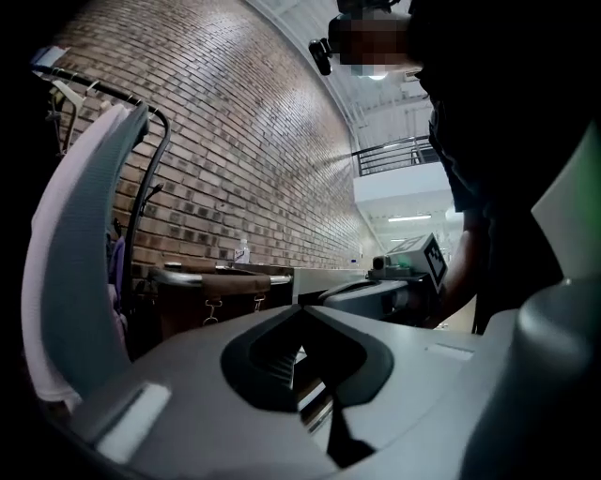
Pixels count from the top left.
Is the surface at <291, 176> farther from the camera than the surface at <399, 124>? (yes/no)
no
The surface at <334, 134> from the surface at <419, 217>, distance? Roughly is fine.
Estimated: 3.1 metres.
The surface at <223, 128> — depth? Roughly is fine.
Somewhere near 0.7 metres.
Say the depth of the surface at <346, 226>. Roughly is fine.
Close to 2.3 metres.
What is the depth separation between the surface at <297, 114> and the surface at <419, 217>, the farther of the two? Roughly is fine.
My estimate is 1.9 metres.
